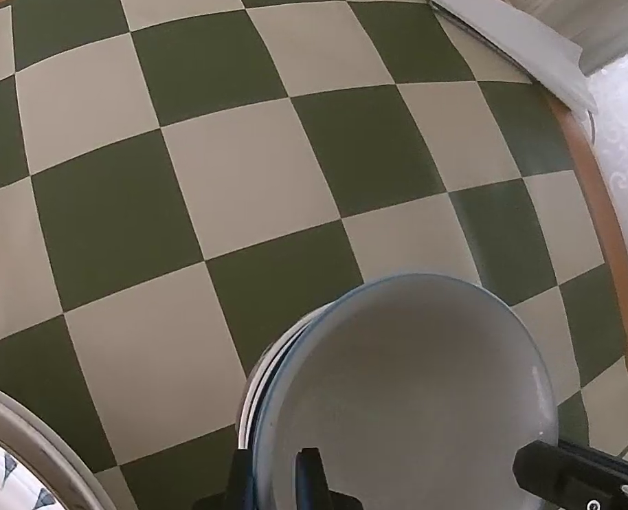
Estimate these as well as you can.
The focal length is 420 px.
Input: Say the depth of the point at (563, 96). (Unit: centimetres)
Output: It's roughly 31.1 centimetres from the lens.
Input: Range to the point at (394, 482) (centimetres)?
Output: It's 13.9 centimetres away.
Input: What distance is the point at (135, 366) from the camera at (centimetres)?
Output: Somewhere near 18.4 centimetres.
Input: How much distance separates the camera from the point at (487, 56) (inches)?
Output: Somewhere near 11.8 inches.
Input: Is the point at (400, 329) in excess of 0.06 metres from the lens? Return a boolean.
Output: true
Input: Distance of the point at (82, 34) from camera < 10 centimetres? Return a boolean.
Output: false
